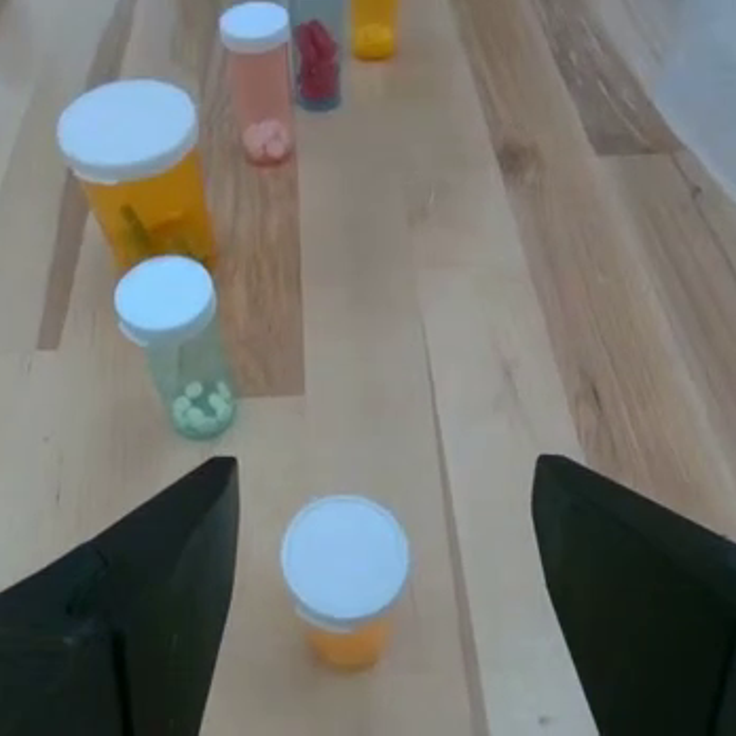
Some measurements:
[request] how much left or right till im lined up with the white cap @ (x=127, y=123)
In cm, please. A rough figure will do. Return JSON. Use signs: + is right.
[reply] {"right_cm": -7}
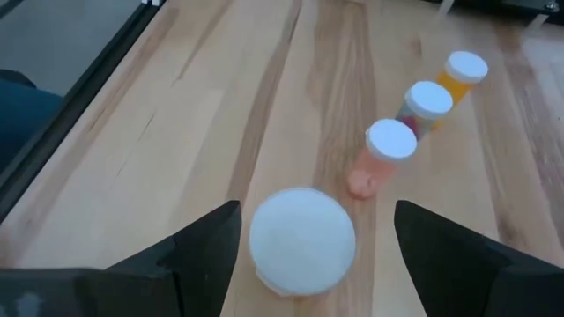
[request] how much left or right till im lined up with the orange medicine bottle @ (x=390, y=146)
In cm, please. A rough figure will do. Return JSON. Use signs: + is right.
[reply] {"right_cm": 5}
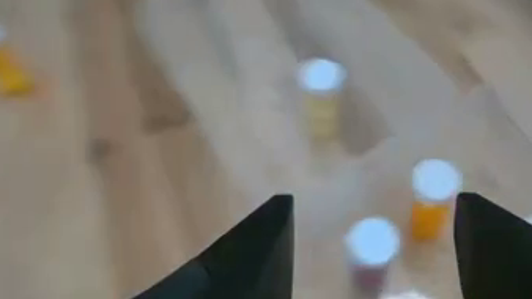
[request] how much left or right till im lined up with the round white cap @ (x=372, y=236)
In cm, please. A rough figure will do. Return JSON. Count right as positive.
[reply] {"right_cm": 2}
